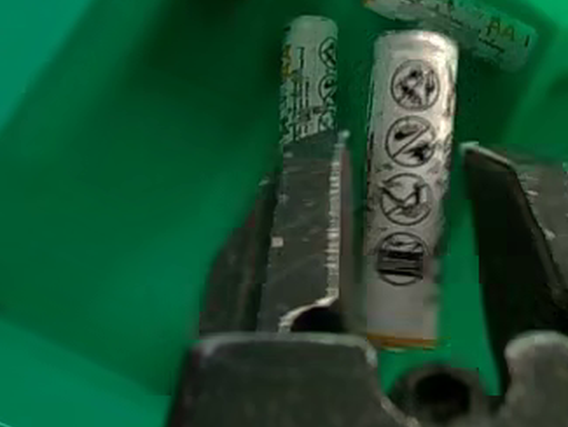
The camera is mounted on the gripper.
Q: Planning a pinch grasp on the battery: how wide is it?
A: That'd be about 1.5 centimetres.
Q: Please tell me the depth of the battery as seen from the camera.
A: About 12.4 centimetres.
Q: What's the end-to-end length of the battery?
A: It measures roughly 5.6 centimetres.
